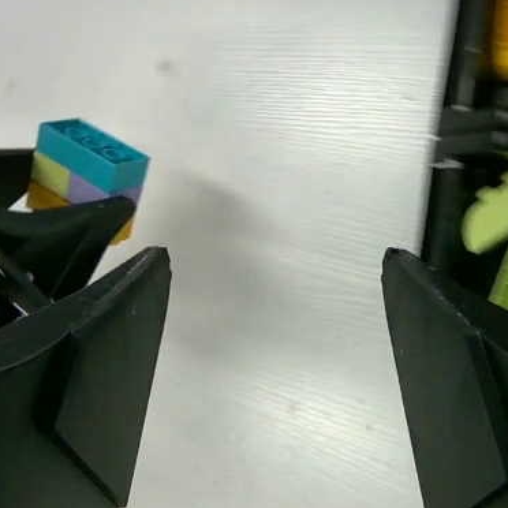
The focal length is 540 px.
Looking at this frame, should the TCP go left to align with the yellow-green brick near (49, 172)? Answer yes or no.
yes
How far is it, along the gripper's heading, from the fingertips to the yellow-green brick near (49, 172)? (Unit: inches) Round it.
5 inches
